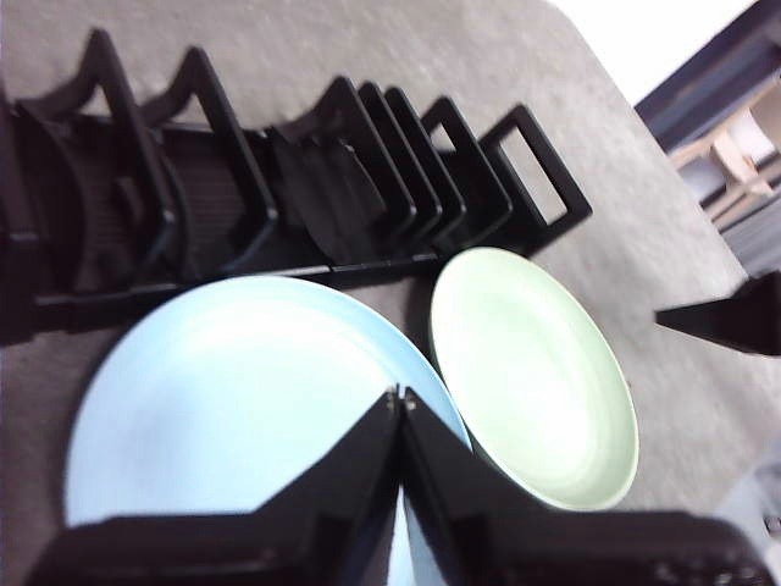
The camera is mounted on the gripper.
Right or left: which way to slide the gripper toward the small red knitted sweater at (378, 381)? There isn't a small red knitted sweater in this view.
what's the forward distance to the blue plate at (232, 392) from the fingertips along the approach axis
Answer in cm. 13.2 cm
